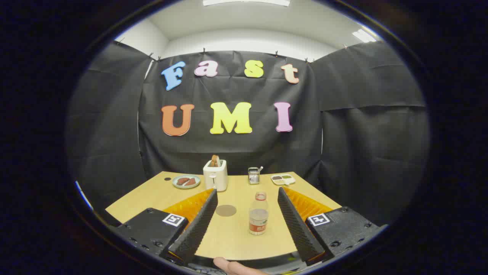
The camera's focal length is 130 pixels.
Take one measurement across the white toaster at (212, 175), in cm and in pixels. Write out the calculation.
True size ≈ 13.2 cm
Edges: (203, 175), (227, 175)
Size in the image = 227 − 203 = 24 px
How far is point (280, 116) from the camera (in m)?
1.05
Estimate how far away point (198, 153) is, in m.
0.97
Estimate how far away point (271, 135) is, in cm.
103.8
